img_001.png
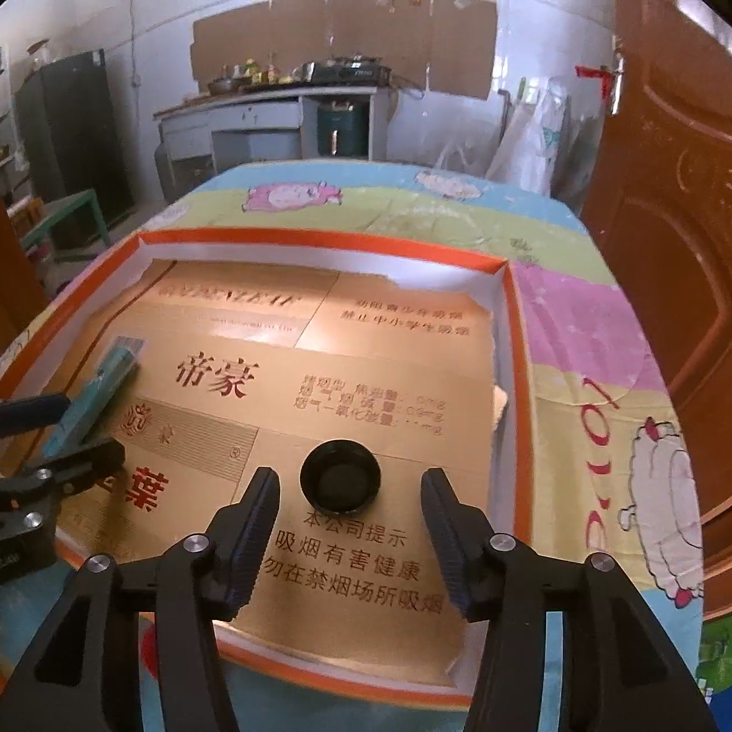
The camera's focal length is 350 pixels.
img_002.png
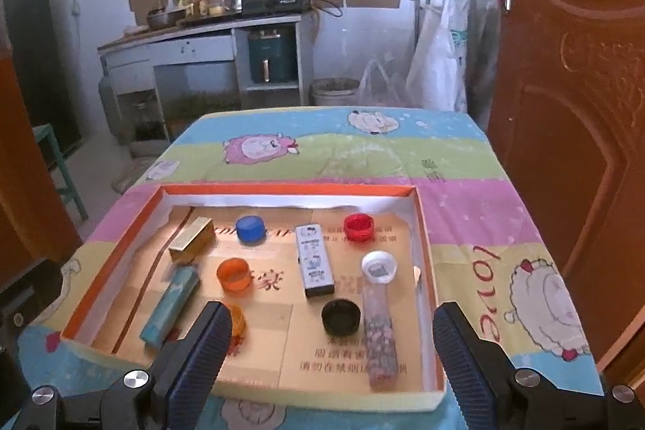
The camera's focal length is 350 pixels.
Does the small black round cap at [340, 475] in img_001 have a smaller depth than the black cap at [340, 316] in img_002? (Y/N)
Y
